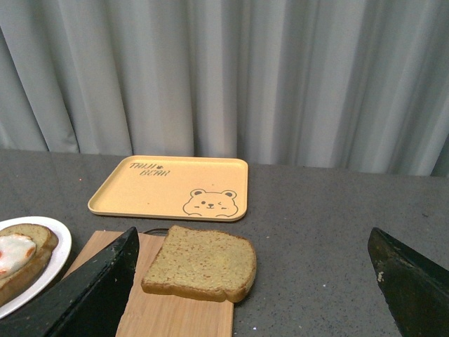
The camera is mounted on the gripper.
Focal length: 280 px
**Give the along-axis distance from the fingertip plane to the wooden board near (151,315). Answer in a sentence.**
Along where the gripper points, the separation between its tips and the wooden board near (151,315) is 13.3 centimetres.

**Give the along-axis distance from the fingertip plane to the plate near (59,255). Answer in a sentence.**
Along where the gripper points, the separation between its tips and the plate near (59,255) is 20.7 centimetres.

**How far to the side of the end effector does the plate near (59,255) lie? Answer in a sentence.**
The arm's lateral step to align the jaws with the plate near (59,255) is 24.5 centimetres left.

